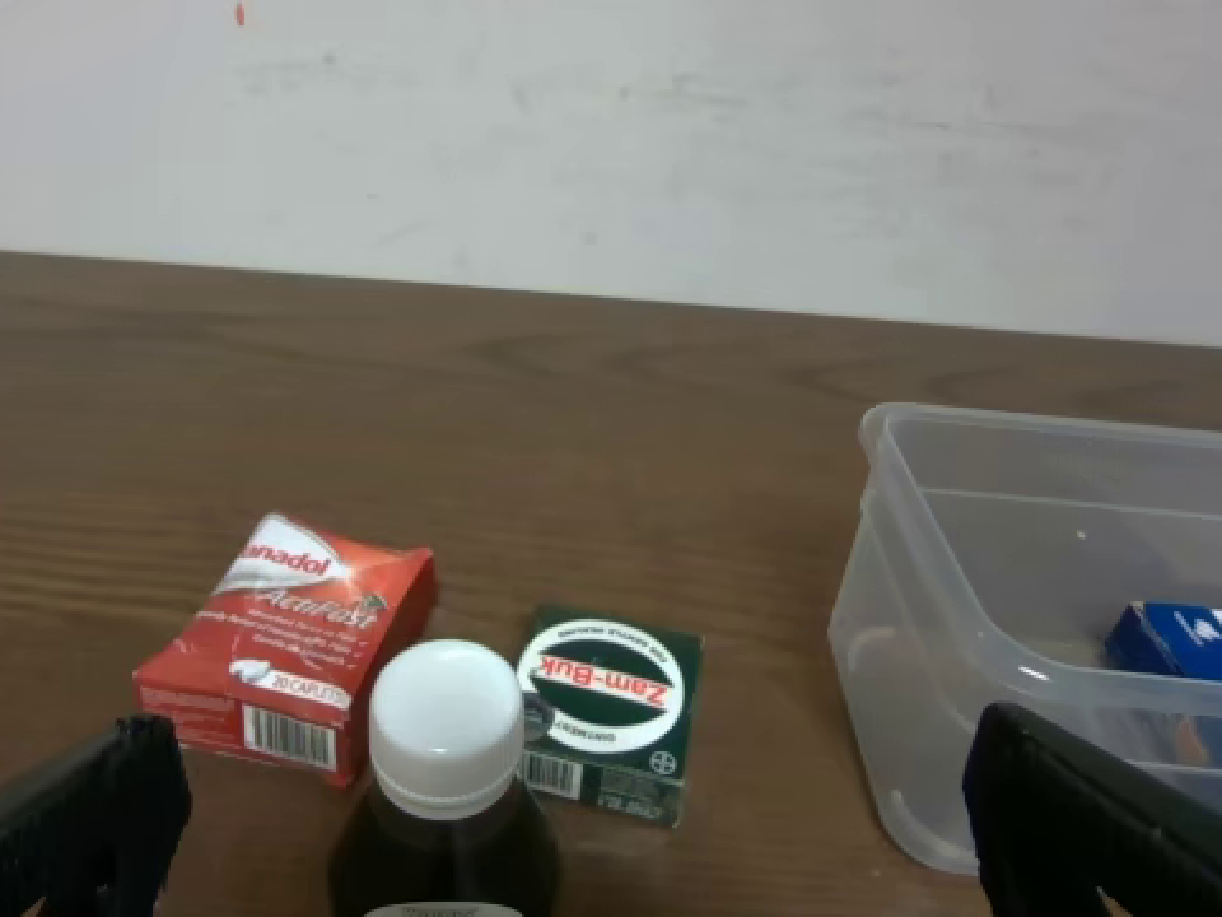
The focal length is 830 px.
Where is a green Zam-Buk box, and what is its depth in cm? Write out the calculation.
Location: (604, 671)
Edges: (586, 802), (625, 623)
Size in the image = sqrt((625 - 586)^2 + (802 - 623)^2) = 183 px
Actual size ≈ 6.2 cm
Distance from the camera = focal length * actual size / size in the image = 830 * 6.2 / 183 = 28.1 cm
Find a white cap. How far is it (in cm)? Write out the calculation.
Location: (444, 704)
Edges: (446, 640), (446, 818)
Size in the image = 818 - 640 = 178 px
Actual size ≈ 3.4 cm
Distance from the camera = focal length * actual size / size in the image = 830 * 3.4 / 178 = 15.9 cm
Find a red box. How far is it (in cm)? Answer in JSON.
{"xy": [258, 683], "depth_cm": 25.3}
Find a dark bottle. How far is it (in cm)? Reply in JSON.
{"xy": [444, 852], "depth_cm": 16.5}
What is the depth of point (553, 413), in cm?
47.0
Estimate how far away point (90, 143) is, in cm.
55.5
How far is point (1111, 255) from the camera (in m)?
0.586
